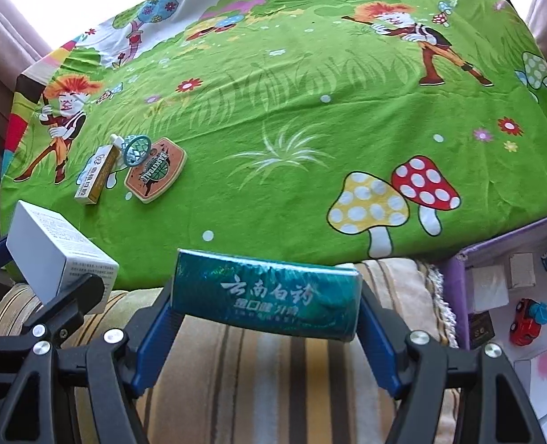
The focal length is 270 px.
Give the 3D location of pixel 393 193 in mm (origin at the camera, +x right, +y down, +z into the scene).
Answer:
(97, -22, 206)

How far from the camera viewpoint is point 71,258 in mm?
107

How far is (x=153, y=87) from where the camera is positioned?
34.7 cm

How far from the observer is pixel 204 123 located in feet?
0.925

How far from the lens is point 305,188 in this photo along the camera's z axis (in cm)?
22.4

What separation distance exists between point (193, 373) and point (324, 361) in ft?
0.205

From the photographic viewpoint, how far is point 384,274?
0.524 ft

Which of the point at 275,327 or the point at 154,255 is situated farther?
the point at 154,255

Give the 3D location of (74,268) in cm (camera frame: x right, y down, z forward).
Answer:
(-9.9, 2.4, 10.9)

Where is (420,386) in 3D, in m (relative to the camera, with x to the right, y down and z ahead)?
(0.039, 0.044, 0.055)

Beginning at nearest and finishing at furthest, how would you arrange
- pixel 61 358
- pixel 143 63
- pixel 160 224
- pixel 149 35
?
pixel 61 358 < pixel 160 224 < pixel 143 63 < pixel 149 35

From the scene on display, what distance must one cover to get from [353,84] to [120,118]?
0.317 metres

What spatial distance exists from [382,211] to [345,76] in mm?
167

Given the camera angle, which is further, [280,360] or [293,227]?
[293,227]

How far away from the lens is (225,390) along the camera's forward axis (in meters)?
0.106

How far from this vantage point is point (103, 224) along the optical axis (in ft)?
0.842

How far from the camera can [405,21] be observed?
1.010 ft

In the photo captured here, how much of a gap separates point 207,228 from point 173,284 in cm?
13.4

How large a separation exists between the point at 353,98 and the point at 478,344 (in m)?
0.280

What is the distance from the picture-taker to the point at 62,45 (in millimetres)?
378

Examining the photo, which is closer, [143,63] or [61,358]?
[61,358]

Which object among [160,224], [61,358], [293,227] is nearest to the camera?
[61,358]

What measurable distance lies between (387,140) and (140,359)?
0.240 metres
